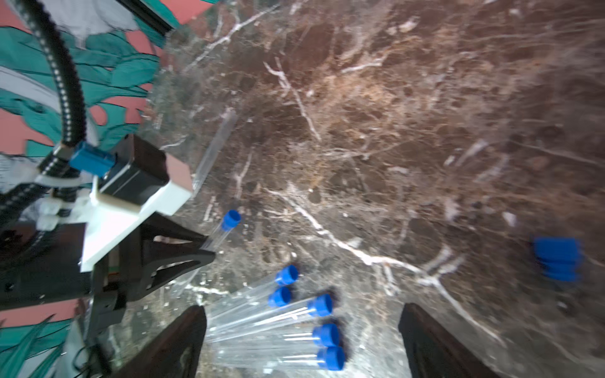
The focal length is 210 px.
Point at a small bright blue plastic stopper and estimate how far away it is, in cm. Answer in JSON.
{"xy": [280, 297], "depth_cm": 20.2}
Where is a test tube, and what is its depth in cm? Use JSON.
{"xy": [307, 357], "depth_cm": 19.0}
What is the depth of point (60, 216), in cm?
12.7
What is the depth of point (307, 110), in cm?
24.8
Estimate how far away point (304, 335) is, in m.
0.20
